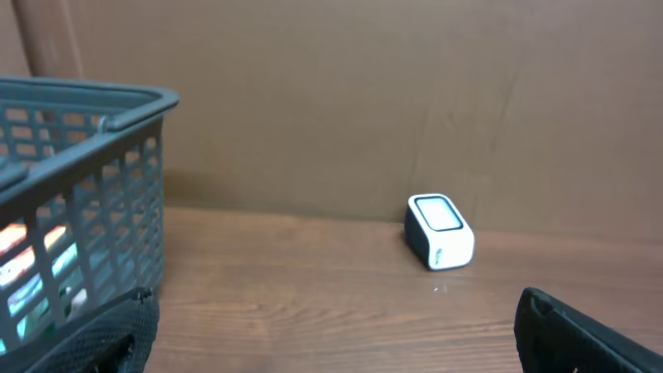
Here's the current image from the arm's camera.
The left/right displacement of the basket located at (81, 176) relative to the tool tip is 19.0 cm to the left.
The basket lies ahead of the gripper tips, along the gripper axis, by 15.9 cm.
